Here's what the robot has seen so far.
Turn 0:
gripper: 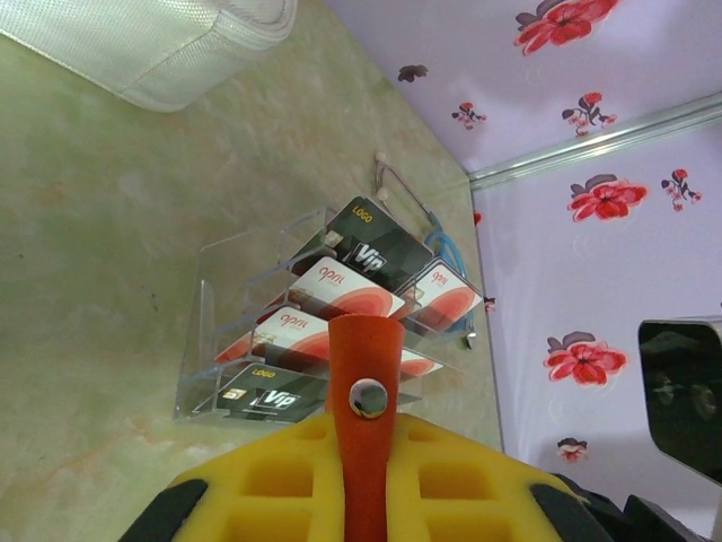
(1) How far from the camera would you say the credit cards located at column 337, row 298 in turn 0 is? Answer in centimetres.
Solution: roughly 25.3 cm
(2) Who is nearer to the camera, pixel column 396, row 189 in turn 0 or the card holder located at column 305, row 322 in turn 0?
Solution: the card holder located at column 305, row 322 in turn 0
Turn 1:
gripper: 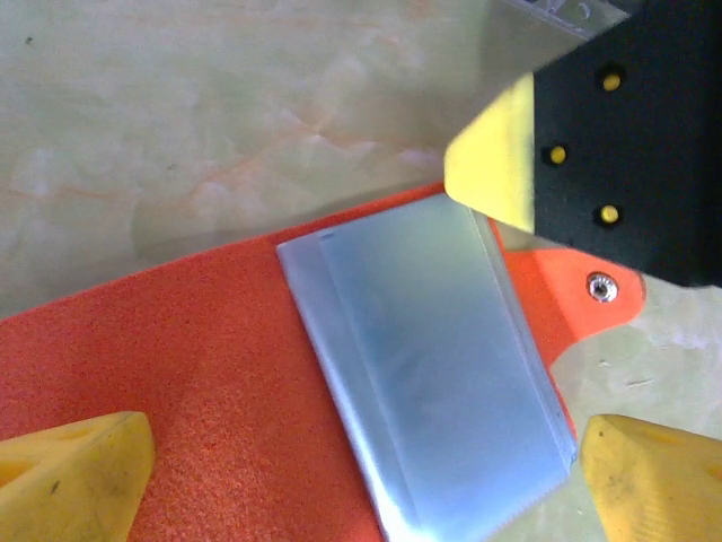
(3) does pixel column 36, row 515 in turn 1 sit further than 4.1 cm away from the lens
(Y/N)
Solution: Y
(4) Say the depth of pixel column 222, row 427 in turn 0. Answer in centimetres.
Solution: roughly 26.1 cm
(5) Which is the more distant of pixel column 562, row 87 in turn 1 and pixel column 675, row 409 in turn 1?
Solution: pixel column 675, row 409 in turn 1
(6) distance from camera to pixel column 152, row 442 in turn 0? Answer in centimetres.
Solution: roughly 22.3 cm
